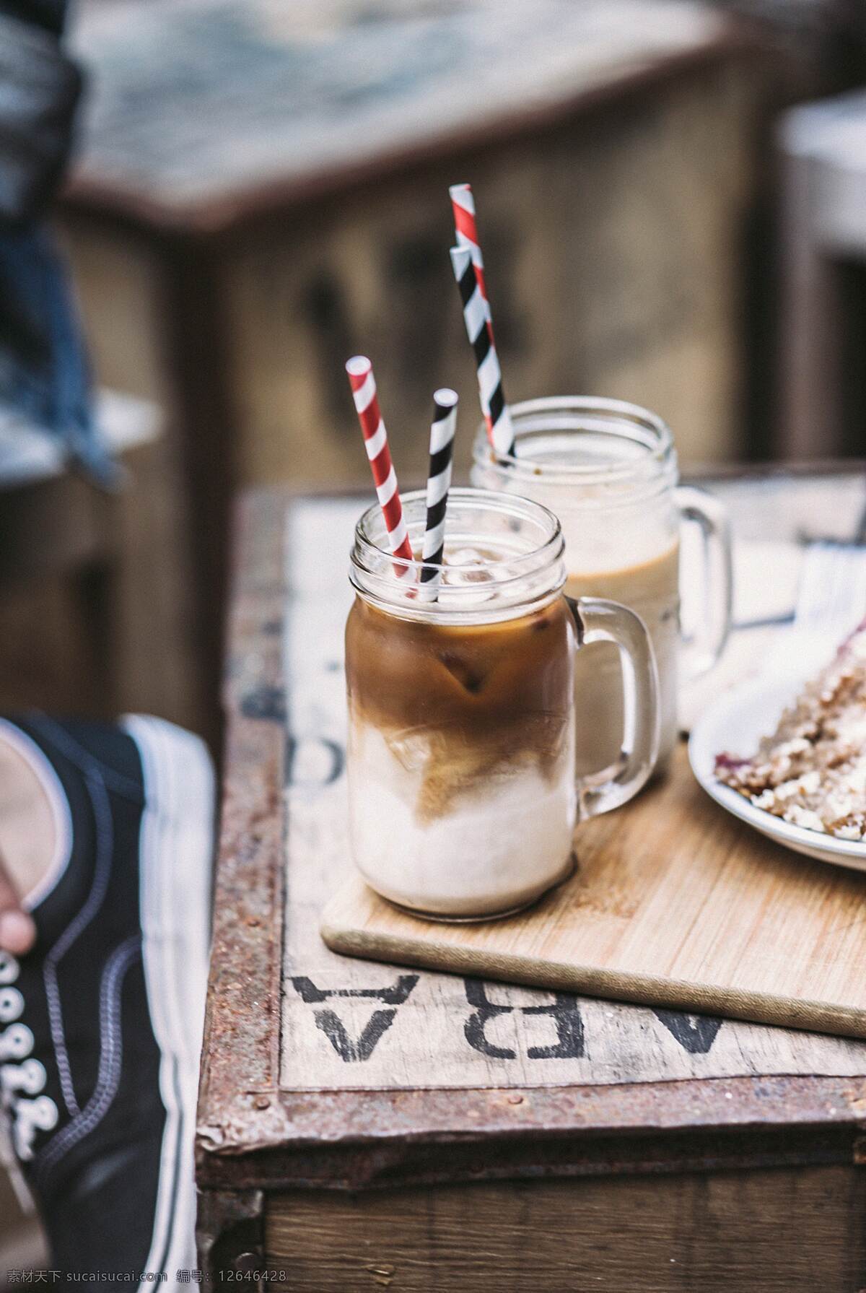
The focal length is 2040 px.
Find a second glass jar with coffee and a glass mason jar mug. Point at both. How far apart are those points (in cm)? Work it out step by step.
Second glass jar with coffee: pixel (617, 543), depth ≈ 73.6 cm
Glass mason jar mug: pixel (478, 710), depth ≈ 66.1 cm
Difference in the image plane ≈ 7.8 cm
Depth difference = 73.6 - 66.1 = 7.5 cm
Straight-line distance = √(difference in the image plane² + depth difference²) = √(7.8² + 7.5²) = 10.8 cm
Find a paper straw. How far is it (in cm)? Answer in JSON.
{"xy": [380, 458], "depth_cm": 66.2}
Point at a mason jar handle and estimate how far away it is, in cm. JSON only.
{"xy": [633, 696], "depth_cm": 71.7}
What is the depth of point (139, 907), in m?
0.871
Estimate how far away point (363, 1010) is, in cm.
67.6
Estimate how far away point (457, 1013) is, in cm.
67.4
